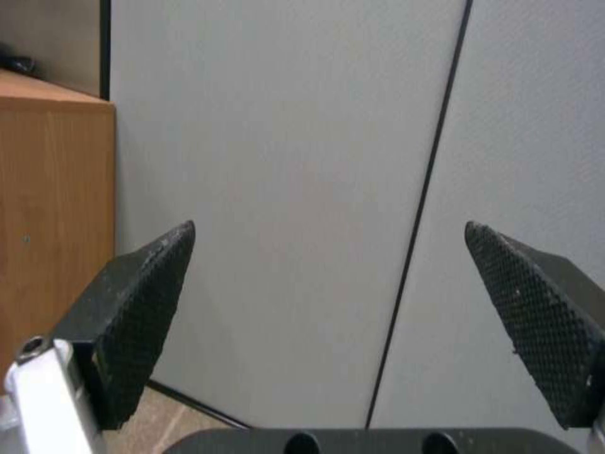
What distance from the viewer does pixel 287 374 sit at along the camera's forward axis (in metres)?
0.631

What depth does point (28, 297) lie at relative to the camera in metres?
0.509

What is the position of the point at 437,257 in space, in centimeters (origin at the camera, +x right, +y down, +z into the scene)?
(22.3, 3.9, 50.7)

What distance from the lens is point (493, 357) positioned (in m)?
0.523

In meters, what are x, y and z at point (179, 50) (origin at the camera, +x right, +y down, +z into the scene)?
(-0.216, -0.229, 0.530)

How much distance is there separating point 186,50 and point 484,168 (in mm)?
508

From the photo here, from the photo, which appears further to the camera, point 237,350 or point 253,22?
point 237,350

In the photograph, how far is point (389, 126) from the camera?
1.574ft

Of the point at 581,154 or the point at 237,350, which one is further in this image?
the point at 237,350

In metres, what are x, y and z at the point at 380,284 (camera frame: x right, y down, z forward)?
(0.137, 0.077, 0.541)

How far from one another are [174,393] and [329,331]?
40.9 centimetres

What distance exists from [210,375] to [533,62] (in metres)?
0.722

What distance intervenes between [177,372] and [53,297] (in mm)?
275

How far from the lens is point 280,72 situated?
499 mm

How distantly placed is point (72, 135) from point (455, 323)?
0.704 m

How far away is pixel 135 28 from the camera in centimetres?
54.0

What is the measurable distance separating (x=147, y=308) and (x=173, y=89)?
21.21 inches

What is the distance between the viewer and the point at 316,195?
53.2cm

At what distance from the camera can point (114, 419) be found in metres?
0.074

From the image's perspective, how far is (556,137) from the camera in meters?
0.430

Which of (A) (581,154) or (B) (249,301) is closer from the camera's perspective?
(A) (581,154)
